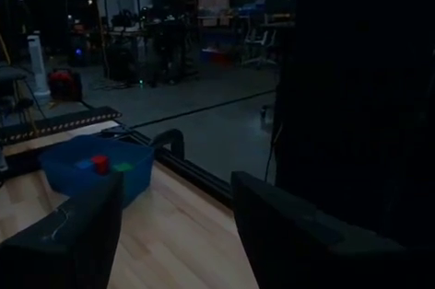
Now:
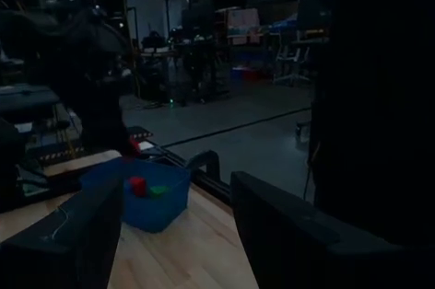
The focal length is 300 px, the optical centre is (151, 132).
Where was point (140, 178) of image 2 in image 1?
[103, 156]
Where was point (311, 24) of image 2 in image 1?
[277, 8]
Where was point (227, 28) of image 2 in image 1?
[197, 8]
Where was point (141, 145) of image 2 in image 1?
[106, 124]
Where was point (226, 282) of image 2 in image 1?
[185, 255]
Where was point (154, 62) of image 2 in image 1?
[123, 41]
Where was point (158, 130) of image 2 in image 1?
[126, 110]
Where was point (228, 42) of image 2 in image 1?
[198, 23]
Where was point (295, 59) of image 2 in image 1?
[262, 42]
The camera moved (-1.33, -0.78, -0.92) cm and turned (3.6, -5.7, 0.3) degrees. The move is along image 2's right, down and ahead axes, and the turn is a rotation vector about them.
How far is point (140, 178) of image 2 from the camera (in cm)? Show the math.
Match in image 1: (103, 156)
Lens distortion: small
With the camera's turn undone = (103, 156) rotated by (-3.6, 5.7, -0.3) degrees = (133, 175)
Parallax in x = 133 − 140 = -7 px, too small to triangulate
Depth by eye ≈ 61.4 cm
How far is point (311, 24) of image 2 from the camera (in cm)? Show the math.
Match in image 1: (277, 8)
Lens distortion: small
With the camera's turn undone = (277, 8) rotated by (-3.6, 5.7, -0.3) degrees = (310, 23)
Parallax in x = 310 − 311 = -1 px, too small to triangulate
Depth by eye ≈ 275.5 cm
